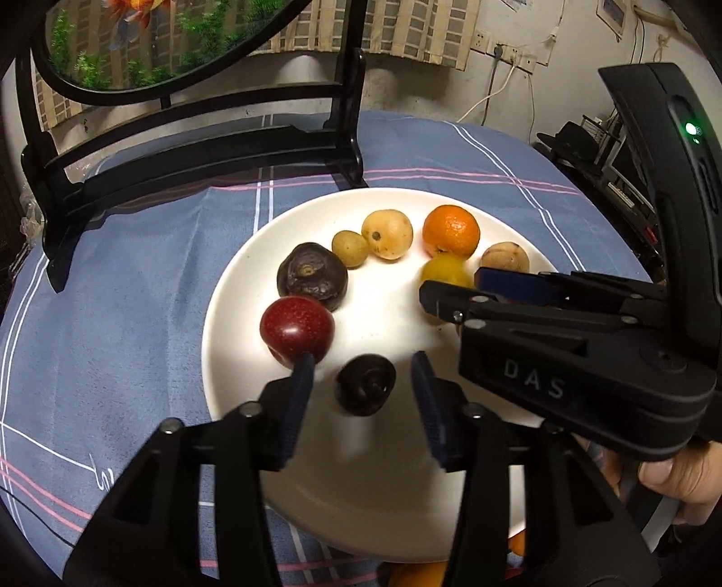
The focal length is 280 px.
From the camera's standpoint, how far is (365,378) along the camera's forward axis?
12.9 cm

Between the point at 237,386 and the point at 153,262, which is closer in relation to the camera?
the point at 237,386

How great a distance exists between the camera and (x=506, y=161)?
0.342 metres

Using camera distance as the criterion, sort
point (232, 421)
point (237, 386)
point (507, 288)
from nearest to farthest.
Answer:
1. point (232, 421)
2. point (237, 386)
3. point (507, 288)

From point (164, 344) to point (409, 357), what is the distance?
157mm

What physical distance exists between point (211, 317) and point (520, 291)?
6.79 inches

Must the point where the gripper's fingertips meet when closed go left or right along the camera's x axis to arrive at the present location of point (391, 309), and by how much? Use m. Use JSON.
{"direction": "right", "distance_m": 0.021}

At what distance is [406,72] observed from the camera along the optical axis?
2.309 feet

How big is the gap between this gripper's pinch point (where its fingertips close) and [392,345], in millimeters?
43

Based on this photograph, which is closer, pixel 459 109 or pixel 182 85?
pixel 182 85

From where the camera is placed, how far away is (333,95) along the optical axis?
212 millimetres

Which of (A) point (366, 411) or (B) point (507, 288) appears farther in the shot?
(B) point (507, 288)

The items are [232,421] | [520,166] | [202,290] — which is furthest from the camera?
[520,166]

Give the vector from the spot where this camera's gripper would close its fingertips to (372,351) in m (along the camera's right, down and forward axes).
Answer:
(0.008, 0.005, 0.034)

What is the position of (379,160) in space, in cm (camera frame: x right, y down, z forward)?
(2.2, -14.6, 29.9)

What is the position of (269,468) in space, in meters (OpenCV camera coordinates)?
(-0.026, 0.051, 0.063)

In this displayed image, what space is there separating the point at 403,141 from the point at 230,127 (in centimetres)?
25.9

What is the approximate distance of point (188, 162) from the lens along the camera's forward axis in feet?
0.694

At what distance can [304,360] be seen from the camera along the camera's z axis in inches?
4.33

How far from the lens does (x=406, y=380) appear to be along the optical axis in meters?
0.155

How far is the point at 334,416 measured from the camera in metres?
0.137

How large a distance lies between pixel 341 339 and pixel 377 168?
0.205m

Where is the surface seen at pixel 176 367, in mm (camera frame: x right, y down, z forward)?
(-111, 49, 136)

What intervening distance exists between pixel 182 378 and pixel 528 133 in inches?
54.01

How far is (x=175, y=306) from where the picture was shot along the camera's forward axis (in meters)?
0.156

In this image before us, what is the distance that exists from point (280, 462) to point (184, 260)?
181 mm

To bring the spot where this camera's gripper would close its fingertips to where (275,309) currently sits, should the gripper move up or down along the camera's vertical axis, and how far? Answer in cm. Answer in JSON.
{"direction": "up", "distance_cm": 2.4}
